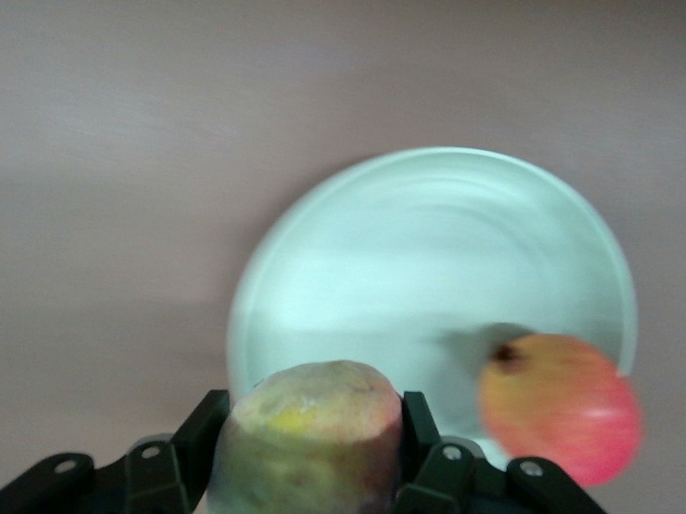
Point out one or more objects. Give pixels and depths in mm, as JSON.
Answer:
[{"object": "red apple-like fruit", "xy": [560, 409], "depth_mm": 206}]

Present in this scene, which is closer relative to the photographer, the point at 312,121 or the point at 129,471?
the point at 129,471

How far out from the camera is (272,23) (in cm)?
22.0

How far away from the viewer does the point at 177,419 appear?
26.0 centimetres

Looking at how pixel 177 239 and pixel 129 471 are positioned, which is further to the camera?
pixel 177 239

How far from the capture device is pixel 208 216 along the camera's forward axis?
0.237 meters

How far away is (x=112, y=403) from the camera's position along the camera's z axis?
25.6 centimetres

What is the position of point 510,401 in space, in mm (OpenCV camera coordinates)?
(88, 76, 220)

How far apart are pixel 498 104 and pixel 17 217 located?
0.279 metres

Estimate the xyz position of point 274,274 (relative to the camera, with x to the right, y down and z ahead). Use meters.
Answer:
(-0.040, 0.009, 0.236)

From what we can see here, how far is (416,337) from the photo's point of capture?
257mm

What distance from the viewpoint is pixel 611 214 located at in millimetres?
252

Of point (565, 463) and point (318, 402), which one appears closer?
point (318, 402)

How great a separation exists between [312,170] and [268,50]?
0.068 m

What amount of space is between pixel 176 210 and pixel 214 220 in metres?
0.022

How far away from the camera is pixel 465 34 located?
0.227m

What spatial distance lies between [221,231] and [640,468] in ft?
1.067

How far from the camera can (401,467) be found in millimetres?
126
